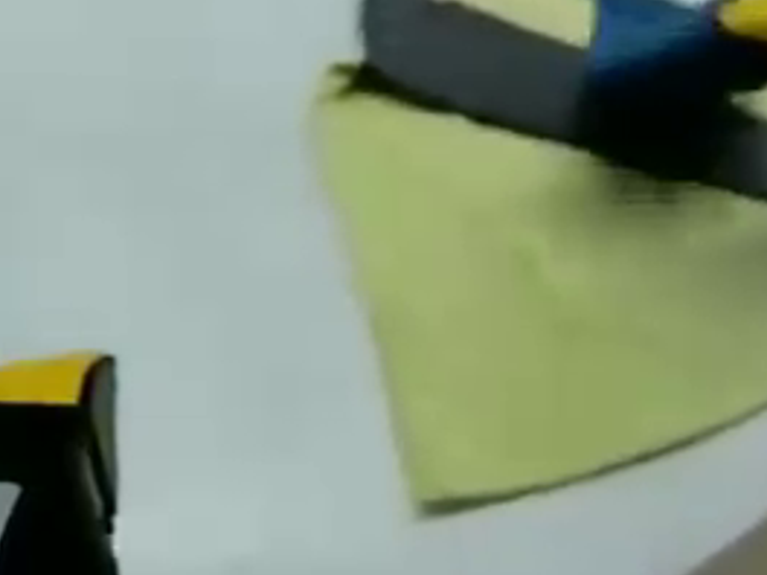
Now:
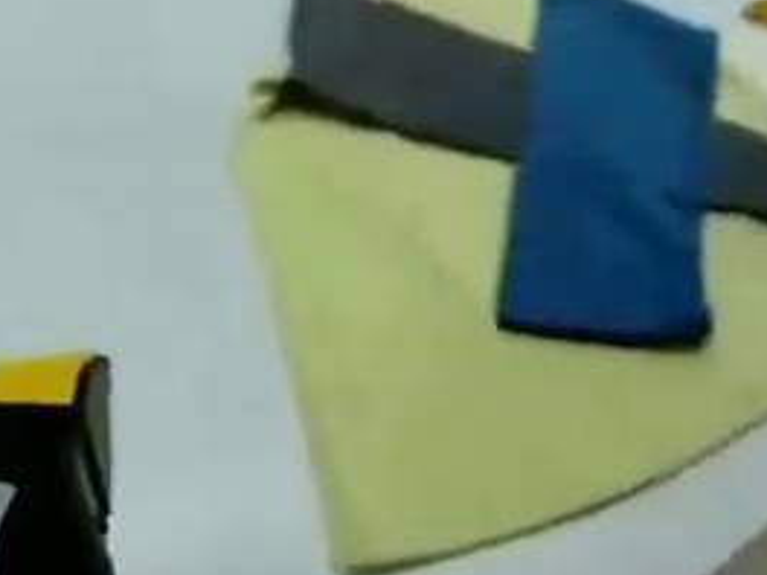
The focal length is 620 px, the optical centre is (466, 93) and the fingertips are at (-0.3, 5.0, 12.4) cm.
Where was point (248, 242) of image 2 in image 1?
[324, 212]
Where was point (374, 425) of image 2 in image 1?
[447, 377]
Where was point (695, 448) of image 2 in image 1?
[749, 404]
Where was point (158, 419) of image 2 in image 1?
[230, 379]
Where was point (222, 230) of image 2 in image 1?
[299, 201]
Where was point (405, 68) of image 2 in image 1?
[470, 59]
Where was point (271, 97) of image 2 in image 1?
[346, 79]
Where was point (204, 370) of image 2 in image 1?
[279, 331]
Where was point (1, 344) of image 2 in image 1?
[27, 338]
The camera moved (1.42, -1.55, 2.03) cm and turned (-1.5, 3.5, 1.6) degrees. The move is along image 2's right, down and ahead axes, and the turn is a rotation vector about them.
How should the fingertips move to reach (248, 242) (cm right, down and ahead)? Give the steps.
In image 1: (324, 212)
Lens distortion: too large to triangulate
Depth by eye ≈ 24.3 cm
Right of the camera ≈ -9.1 cm
Down from the camera ≈ 6.2 cm
Offset = (right, down, depth) - fingertips = (-9.1, 6.2, 24.3) - (-0.3, 5.0, 12.4) = (-8.8, 1.2, 11.9) cm
Between the fingers? no
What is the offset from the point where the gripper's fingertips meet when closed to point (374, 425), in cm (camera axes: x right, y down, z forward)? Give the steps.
In image 1: (447, 377)
Lens distortion: too large to triangulate
Depth by eye ≈ 18.3 cm
Right of the camera ≈ -3.0 cm
Down from the camera ≈ 11.0 cm
Offset = (right, down, depth) - fingertips = (-3.0, 11.0, 18.3) - (-0.3, 5.0, 12.4) = (-2.7, 6.0, 5.9) cm
Between the fingers? no
